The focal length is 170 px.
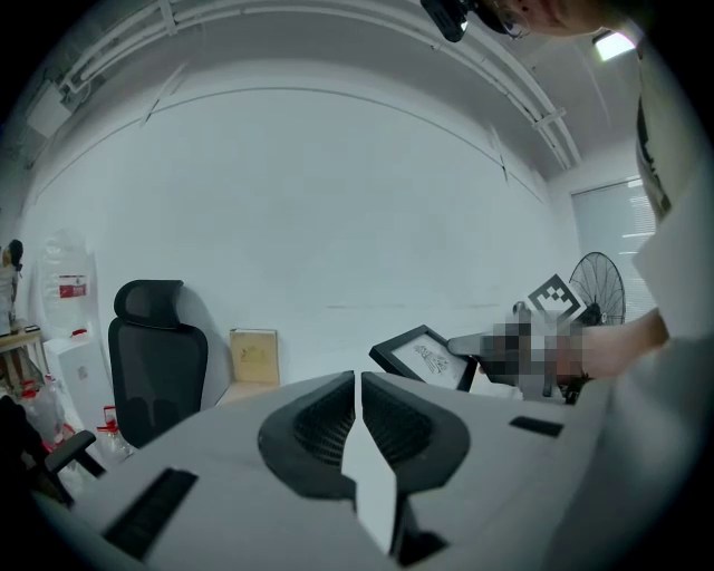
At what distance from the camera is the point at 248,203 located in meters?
0.53

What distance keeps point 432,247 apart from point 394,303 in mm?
322

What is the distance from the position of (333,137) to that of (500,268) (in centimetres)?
118.0

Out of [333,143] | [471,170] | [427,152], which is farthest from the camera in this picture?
[471,170]

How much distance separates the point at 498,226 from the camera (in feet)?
2.86

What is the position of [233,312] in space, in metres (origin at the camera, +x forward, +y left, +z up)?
(0.523, 0.440, -0.096)

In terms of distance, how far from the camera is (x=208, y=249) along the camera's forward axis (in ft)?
1.62

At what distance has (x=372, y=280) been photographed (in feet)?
2.13

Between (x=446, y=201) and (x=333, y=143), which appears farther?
(x=446, y=201)

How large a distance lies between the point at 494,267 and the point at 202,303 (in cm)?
146.2

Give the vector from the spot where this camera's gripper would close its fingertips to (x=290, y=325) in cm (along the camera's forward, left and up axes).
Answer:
(46.5, 24.5, -8.7)

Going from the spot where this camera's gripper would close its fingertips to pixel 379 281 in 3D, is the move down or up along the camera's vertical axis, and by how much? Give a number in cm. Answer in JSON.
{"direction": "up", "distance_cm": 7.2}

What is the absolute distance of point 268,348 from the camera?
0.51 meters

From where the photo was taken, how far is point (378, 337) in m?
0.66

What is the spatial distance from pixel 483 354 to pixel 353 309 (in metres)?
0.48

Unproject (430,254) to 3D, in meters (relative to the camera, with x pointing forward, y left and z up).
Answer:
(0.720, -0.333, 0.143)

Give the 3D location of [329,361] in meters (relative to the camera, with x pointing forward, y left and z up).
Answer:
(0.609, 0.103, -0.291)

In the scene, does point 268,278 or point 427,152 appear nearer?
point 268,278

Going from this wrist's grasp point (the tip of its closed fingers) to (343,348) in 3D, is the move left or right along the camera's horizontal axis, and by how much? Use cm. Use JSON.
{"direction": "left", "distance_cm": 6.0}

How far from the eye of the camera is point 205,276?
1.620ft

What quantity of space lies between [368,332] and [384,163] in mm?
753

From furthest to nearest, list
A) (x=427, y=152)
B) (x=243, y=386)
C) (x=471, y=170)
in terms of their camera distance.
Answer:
(x=471, y=170) > (x=427, y=152) > (x=243, y=386)

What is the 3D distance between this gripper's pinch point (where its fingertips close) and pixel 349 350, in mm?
557

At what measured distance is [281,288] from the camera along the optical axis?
56.8cm

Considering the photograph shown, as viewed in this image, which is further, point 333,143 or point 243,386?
point 333,143

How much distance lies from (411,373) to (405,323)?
54.9 cm

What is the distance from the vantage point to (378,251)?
2.159ft
